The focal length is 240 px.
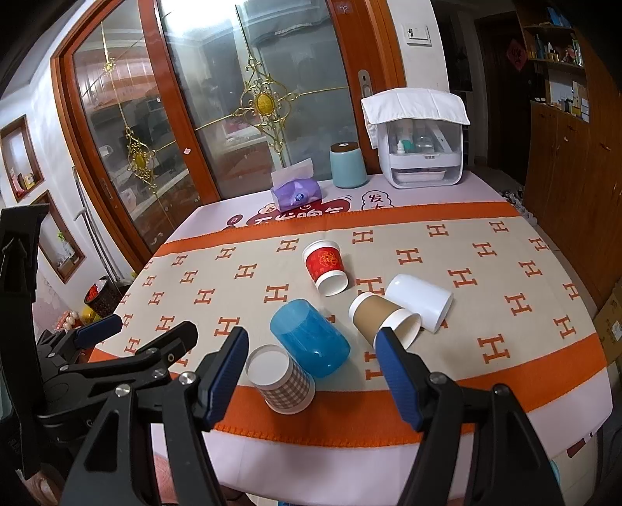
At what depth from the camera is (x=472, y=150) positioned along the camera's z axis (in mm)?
2377

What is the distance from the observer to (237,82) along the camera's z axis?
615mm

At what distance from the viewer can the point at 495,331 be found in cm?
27.0

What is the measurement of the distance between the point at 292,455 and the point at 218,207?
86.4 centimetres

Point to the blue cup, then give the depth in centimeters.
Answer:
[310, 338], 28.8 centimeters

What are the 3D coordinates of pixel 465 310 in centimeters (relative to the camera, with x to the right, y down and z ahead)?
(24.2, 6.7, 31.4)

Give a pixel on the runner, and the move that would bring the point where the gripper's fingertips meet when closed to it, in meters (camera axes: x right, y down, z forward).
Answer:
[505, 280], offset (0.353, -0.014, 0.198)

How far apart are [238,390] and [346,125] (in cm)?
82.1

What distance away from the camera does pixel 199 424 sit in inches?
2.46

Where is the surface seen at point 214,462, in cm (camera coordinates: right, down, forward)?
(-12.9, 25.9, 21.9)

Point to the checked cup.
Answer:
(280, 377)

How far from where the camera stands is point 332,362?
0.281 metres

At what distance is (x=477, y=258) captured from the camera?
1.261 ft

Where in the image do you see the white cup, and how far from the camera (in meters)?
(421, 299), 0.293 meters

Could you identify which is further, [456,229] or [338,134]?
[338,134]

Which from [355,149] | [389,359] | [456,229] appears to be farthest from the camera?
[355,149]

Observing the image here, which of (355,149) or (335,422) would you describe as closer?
(335,422)

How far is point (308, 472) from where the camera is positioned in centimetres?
20.1

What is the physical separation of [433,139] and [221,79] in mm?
731

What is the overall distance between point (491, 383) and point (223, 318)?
45.1 cm

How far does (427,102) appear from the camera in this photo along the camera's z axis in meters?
0.465

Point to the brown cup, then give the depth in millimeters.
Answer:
(382, 319), 277 millimeters
